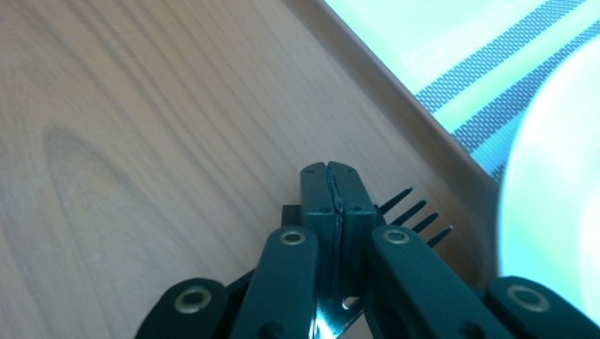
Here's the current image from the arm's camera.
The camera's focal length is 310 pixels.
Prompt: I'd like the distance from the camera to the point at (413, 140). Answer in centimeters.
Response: 12.3 cm

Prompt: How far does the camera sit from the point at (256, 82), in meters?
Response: 0.131 m

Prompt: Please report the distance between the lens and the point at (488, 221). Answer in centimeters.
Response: 11.7 cm

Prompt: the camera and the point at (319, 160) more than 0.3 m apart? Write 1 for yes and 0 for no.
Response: 0

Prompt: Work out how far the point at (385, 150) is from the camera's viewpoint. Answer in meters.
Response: 0.124 m

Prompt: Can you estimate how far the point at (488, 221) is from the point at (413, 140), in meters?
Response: 0.042 m

